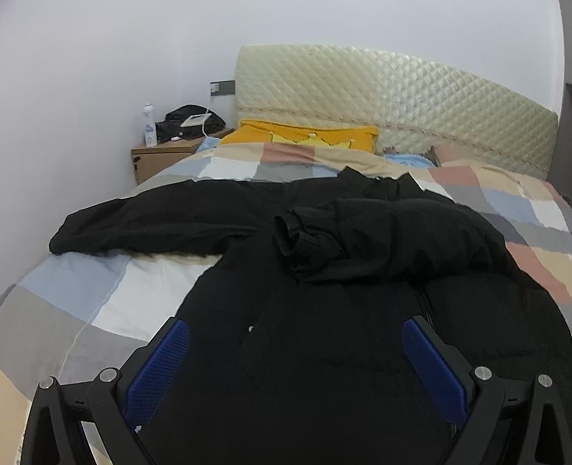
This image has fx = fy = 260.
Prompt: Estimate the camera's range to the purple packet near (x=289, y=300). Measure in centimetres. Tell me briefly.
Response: There isn't a purple packet in this view.

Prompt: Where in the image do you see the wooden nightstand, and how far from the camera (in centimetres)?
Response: (x=162, y=158), 109.8 cm

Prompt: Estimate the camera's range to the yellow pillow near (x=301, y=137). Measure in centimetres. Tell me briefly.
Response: That's 95.2 cm.

